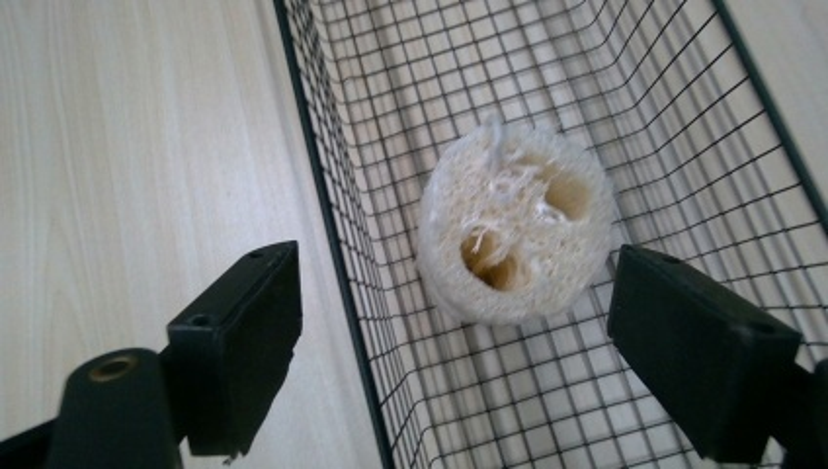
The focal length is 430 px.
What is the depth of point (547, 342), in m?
0.199
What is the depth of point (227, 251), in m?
0.224
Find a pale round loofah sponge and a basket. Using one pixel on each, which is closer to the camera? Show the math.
Pale round loofah sponge: at (516, 219), depth ≈ 12.9 cm
Basket: at (627, 73), depth ≈ 21.9 cm
Compare the depths: 12.9 < 21.9
Answer: pale round loofah sponge
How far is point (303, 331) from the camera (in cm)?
21.2
